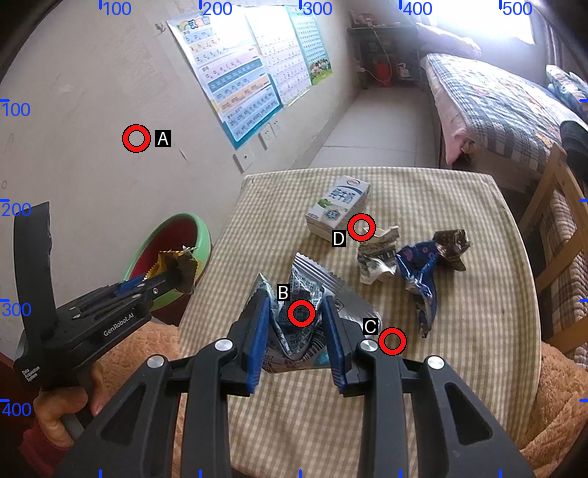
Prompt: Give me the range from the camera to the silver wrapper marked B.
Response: The camera is 11.5 centimetres from the silver wrapper marked B.

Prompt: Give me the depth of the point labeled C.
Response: 23.1 centimetres from the camera.

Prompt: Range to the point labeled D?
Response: I'd say 34.0 centimetres.

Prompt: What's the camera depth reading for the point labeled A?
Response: I'd say 44.4 centimetres.

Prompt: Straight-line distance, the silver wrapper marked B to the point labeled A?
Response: approx 63.3 centimetres

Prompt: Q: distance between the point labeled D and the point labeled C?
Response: Estimated: 17.9 centimetres.

